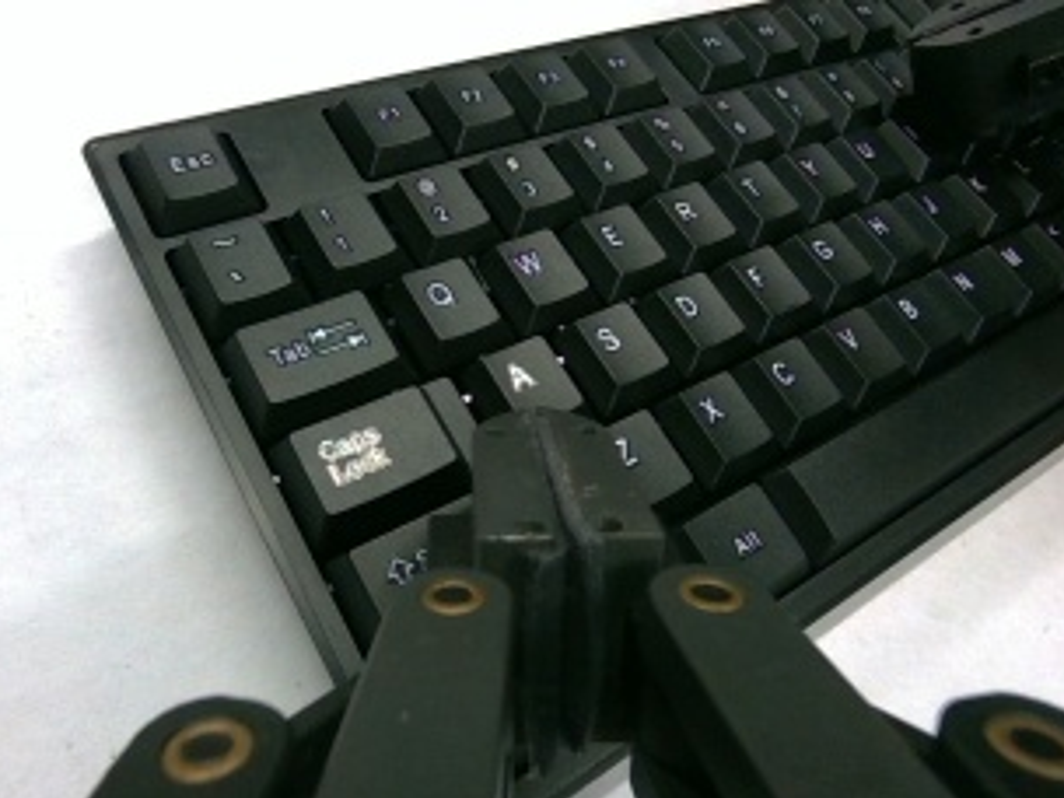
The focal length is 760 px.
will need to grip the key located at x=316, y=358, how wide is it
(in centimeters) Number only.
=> 1.8
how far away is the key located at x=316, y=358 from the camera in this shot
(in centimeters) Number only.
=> 11.7
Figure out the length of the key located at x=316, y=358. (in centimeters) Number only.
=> 2.5
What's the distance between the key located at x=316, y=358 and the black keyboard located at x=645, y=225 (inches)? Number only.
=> 2.9
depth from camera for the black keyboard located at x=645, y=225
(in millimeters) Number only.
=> 152
